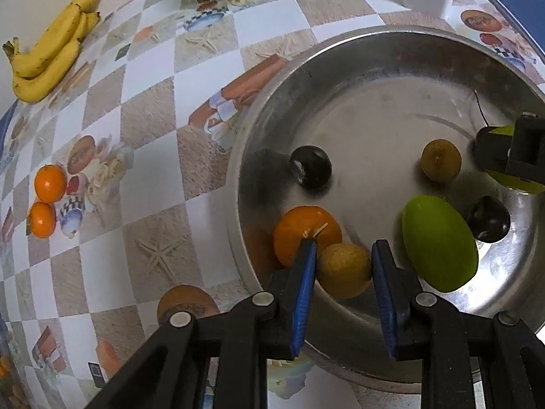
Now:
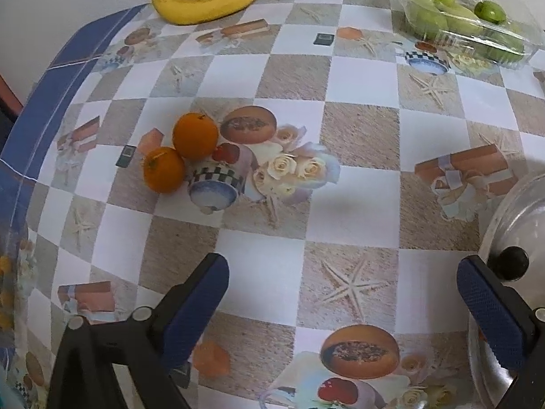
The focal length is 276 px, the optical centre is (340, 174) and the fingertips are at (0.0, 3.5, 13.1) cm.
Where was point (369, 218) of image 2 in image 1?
[159, 185]
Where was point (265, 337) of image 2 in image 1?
[124, 322]
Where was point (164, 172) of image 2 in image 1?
[39, 222]
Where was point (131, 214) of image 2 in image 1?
[41, 265]
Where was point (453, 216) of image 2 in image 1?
[230, 146]
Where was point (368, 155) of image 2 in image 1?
[152, 130]
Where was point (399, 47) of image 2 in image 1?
[181, 21]
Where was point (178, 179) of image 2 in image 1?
[51, 222]
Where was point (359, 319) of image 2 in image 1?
[173, 282]
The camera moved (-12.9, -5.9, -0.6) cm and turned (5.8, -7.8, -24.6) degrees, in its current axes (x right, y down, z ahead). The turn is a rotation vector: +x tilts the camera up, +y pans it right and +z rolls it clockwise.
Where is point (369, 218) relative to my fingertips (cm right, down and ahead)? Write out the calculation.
In image 1: (159, 185)
Lens distortion: too large to triangulate
Depth by eye ≈ 19.8 cm
Right of the camera = (x − centre x) × depth / focal length = (369 − 340) × 19.8 / 276 = 2.1 cm
Down from the camera = (y − centre y) × depth / focal length = (218 − 174) × 19.8 / 276 = 3.2 cm
From the fingertips = (right, down, depth) − fingertips = (2.1, 3.2, 19.8) − (0.0, 3.5, 13.1) = (2.1, -0.3, 6.7) cm
Would the fingertips close on that exact spot? no
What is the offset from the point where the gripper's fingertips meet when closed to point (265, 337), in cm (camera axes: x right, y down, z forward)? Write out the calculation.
In image 1: (124, 322)
Lens distortion: too large to triangulate
Depth by eye ≈ 15.8 cm
Right of the camera ≈ -5.1 cm
Down from the camera ≈ 11.0 cm
From the fingertips = (right, down, depth) − fingertips = (-5.1, 11.0, 15.8) − (0.0, 3.5, 13.1) = (-5.1, 7.5, 2.7) cm
Would the fingertips close on that exact spot? no
